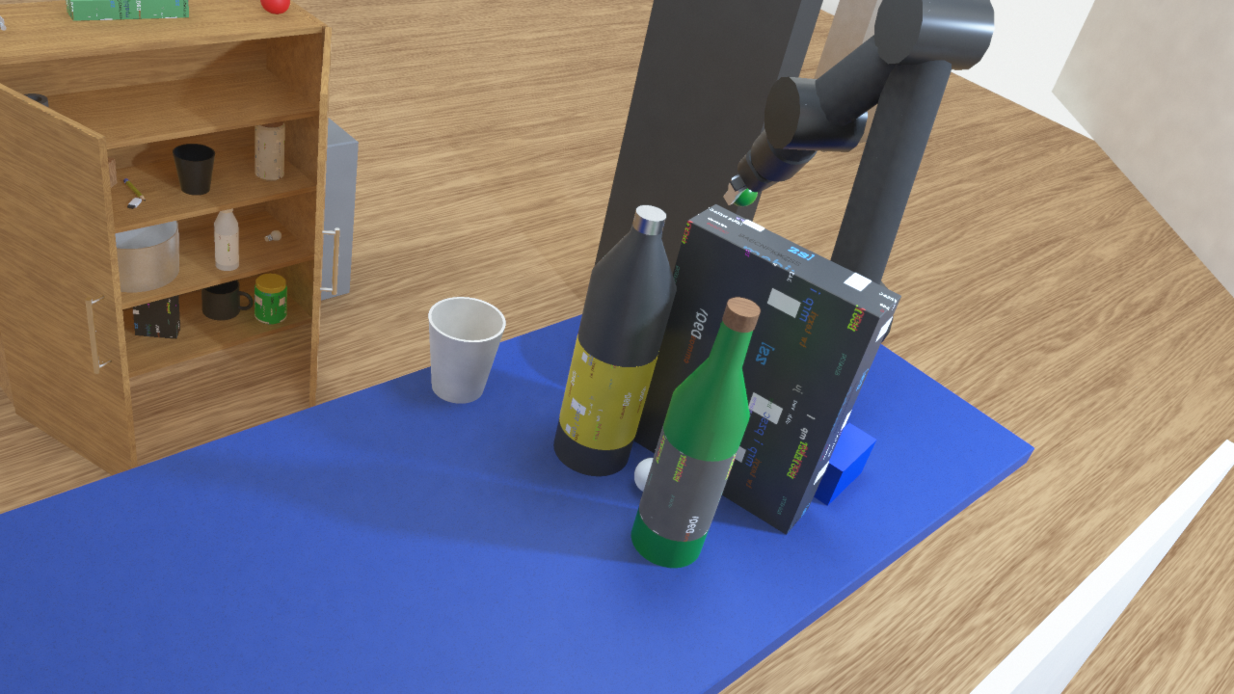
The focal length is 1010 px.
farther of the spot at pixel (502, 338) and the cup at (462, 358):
the spot at pixel (502, 338)
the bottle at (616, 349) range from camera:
1023 millimetres
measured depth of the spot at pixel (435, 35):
4479 millimetres
